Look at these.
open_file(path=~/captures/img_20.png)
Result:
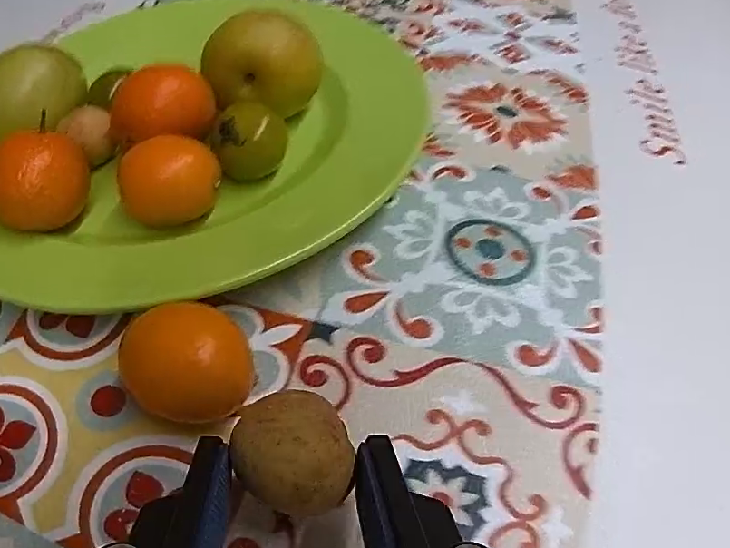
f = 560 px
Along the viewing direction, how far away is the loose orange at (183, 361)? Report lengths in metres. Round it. 0.14
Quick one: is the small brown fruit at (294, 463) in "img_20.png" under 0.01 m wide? nope
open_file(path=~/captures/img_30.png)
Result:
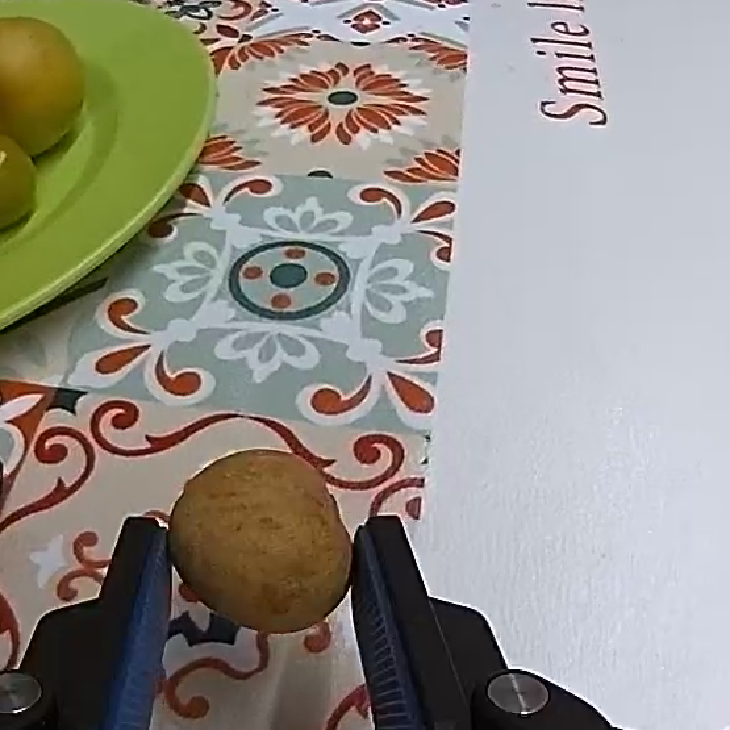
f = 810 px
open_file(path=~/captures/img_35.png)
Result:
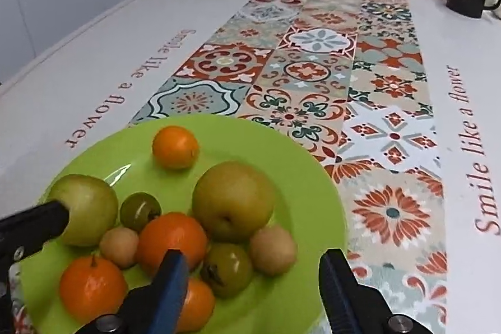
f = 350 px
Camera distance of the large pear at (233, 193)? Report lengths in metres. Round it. 0.19
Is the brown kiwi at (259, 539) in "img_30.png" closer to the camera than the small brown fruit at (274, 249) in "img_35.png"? yep
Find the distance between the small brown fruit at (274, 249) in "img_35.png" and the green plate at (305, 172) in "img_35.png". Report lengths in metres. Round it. 0.07
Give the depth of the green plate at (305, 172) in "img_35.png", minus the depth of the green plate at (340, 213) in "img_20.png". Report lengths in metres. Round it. 0.07
